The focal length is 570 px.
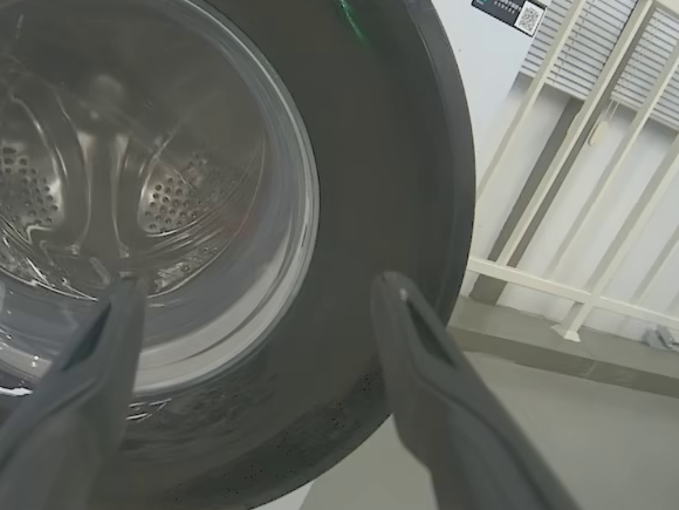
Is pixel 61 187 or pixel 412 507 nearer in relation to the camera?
pixel 61 187

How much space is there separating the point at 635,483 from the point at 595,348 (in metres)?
0.62

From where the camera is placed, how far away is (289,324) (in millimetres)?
434

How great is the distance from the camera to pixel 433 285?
0.39m

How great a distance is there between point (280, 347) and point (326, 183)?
0.13 meters

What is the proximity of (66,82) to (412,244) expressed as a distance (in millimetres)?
285

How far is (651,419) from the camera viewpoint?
6.243 feet

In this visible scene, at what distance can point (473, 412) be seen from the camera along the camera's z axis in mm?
73

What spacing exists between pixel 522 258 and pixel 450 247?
5.558ft

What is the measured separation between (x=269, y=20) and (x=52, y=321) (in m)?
0.32

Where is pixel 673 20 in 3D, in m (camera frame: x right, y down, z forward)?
(0.920, -0.647, 1.662)

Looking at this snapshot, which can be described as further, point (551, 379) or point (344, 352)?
point (551, 379)

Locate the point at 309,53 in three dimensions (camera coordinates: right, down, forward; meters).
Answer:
(-0.018, -0.126, 0.356)

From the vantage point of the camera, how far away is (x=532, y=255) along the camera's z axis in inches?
78.72

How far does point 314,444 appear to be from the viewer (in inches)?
16.95

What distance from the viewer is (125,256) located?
0.49 metres

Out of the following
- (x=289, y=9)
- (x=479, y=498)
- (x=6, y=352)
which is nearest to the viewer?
(x=479, y=498)

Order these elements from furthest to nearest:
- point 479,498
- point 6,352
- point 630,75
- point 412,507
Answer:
1. point 630,75
2. point 412,507
3. point 6,352
4. point 479,498

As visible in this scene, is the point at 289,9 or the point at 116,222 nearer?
the point at 289,9

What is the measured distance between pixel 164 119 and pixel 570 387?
1.76 m

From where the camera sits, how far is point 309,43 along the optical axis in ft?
1.16

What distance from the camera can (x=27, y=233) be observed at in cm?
45.6

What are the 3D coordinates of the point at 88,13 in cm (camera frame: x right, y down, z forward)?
(-17.3, -16.8, 37.2)
